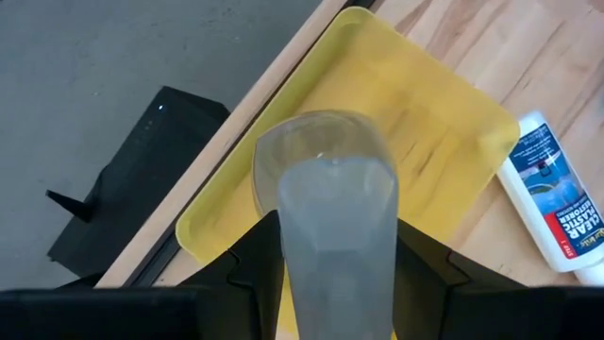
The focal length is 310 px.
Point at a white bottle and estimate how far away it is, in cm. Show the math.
Pixel: (557, 208)
Edge pixels: (525, 223), (584, 188)
Apparent size = sqrt((584 - 525)**2 + (223 - 188)**2) = 69 px
Physical size ~ 6.1 cm
Distance from the camera = focal length * physical size / apparent size = 310 * 6.1 / 69 = 27.4 cm
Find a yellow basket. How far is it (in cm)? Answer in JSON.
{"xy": [365, 74], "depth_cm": 32.2}
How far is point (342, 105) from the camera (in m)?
0.32
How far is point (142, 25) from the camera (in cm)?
122.2
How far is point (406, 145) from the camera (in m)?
0.32
